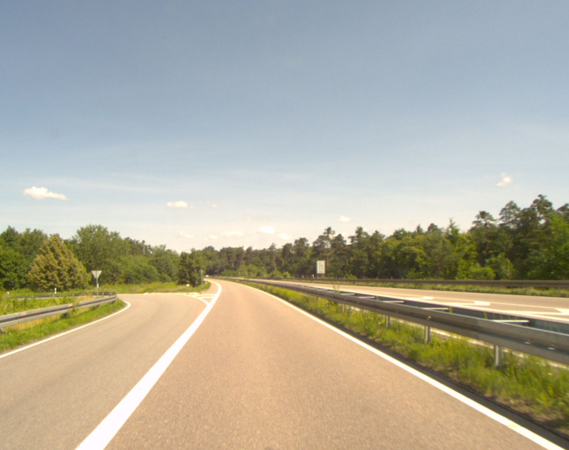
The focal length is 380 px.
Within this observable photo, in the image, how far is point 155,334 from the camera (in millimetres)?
10656

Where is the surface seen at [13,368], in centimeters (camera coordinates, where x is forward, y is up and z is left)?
(666, -281, 541)

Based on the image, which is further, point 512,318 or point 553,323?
point 512,318

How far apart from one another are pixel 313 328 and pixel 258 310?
6.45m

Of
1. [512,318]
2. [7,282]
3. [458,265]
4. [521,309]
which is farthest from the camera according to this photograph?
[7,282]

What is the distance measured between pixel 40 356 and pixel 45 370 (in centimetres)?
172

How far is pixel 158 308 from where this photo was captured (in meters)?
20.1

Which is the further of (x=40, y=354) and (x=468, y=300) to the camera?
(x=468, y=300)

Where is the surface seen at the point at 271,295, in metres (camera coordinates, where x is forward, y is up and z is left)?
(27.18, -5.12, 1.10)

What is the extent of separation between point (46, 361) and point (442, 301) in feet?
56.4

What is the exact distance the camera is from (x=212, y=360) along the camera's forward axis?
283 inches

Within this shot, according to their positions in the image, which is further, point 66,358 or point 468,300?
point 468,300

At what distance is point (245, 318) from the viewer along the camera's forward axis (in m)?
14.1

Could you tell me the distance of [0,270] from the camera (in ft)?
222

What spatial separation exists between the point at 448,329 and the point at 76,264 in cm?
5746

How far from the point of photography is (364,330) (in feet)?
29.9

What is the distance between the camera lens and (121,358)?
24.5 ft

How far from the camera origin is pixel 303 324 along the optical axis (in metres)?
12.2

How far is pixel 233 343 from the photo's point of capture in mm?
9058

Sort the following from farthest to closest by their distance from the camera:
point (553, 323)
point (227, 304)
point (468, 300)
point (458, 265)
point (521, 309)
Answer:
point (458, 265)
point (227, 304)
point (468, 300)
point (521, 309)
point (553, 323)

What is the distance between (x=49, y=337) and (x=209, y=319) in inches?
220

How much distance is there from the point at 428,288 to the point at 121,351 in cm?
2523

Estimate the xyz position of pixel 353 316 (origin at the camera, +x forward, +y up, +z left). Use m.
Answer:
(12.94, -3.11, -2.22)
